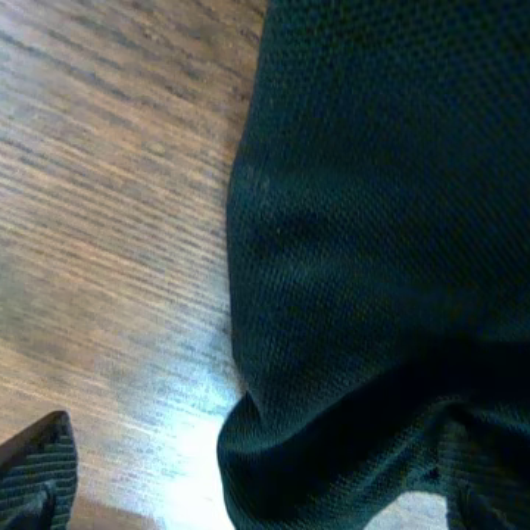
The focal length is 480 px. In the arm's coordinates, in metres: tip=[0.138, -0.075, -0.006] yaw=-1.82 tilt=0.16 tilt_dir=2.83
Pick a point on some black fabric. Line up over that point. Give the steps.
Black fabric: pixel (480, 205)
Where the gripper would land: (255, 433)
Offset right in the image ≈ 0.034 m
Offset up in the image ≈ 0.049 m
Image right, in the arm's axes = (cos(yaw), sin(yaw)) = (cos(-1.82), sin(-1.82)) = (-0.247, -0.969)
Image up, in the arm's axes = (-sin(yaw), cos(yaw)) = (0.969, -0.247)
Move = offset right × image right + offset up × image up = 0.034 × (-0.247, -0.969) + 0.049 × (0.969, -0.247) = (0.039, -0.045) m
Goal = tip + move = (0.138, -0.075) + (0.039, -0.045) = (0.177, -0.120) m
Length of the move = √(0.039² + (-0.045)²) = 0.060 m
Already lined up (within 0.02 m)? 0.060 ≥ 0.02, so no
